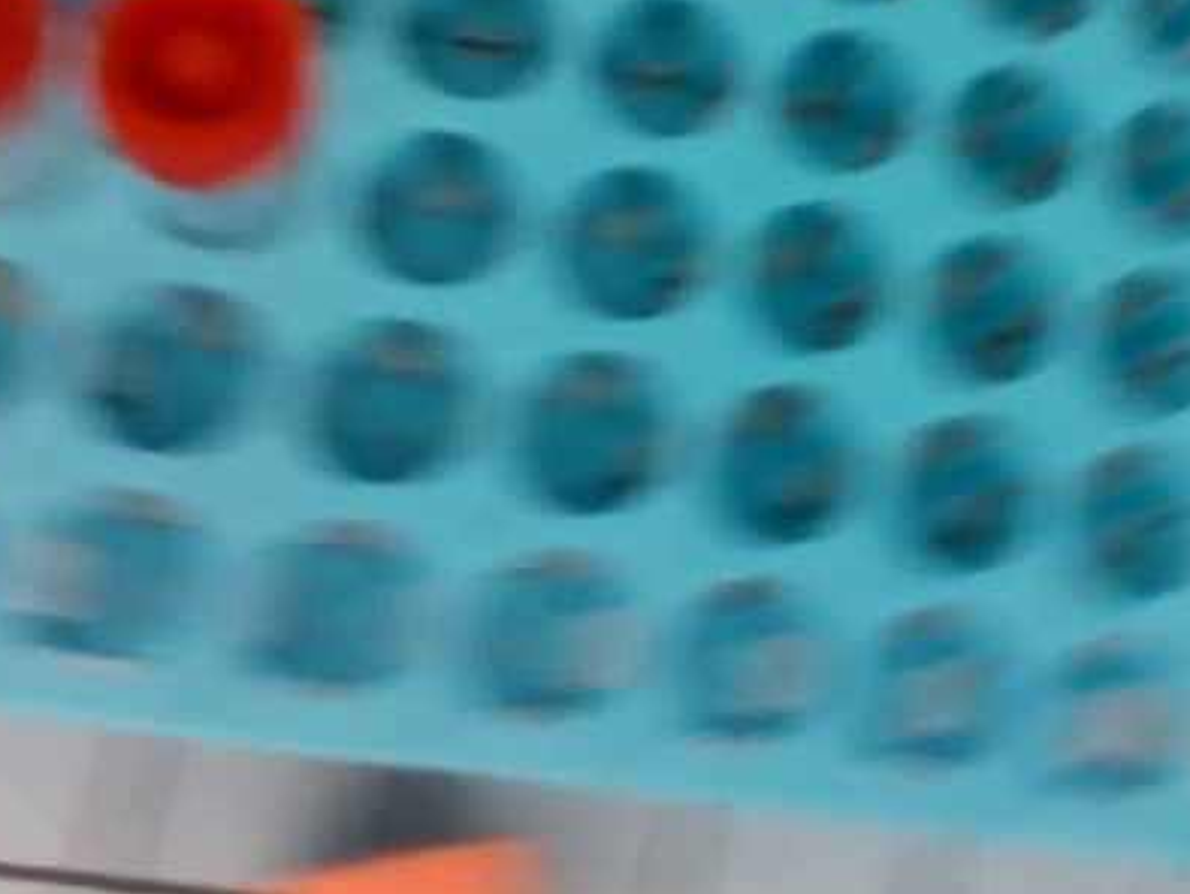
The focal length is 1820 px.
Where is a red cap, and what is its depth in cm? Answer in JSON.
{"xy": [203, 37], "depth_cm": 24.6}
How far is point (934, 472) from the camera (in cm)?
31.6
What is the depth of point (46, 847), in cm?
30.1
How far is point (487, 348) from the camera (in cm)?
29.6
